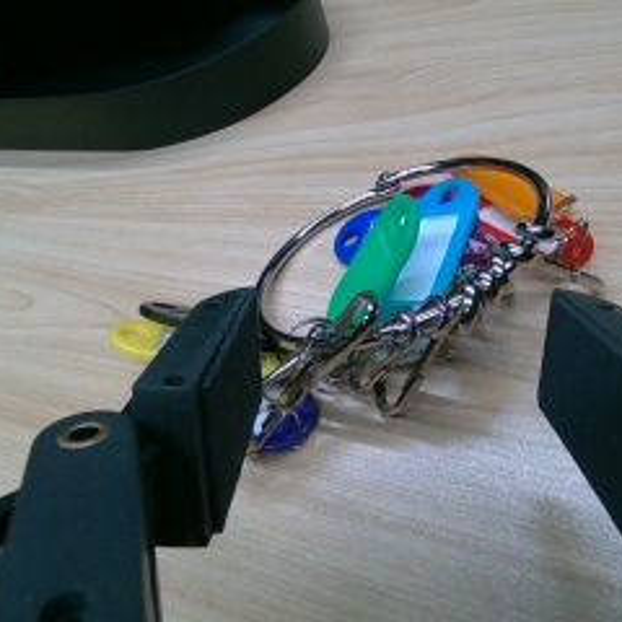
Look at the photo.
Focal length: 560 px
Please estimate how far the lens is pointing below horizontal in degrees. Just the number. 45
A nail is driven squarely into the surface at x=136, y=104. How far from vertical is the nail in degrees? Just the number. 90
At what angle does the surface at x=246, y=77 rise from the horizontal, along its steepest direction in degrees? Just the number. 89
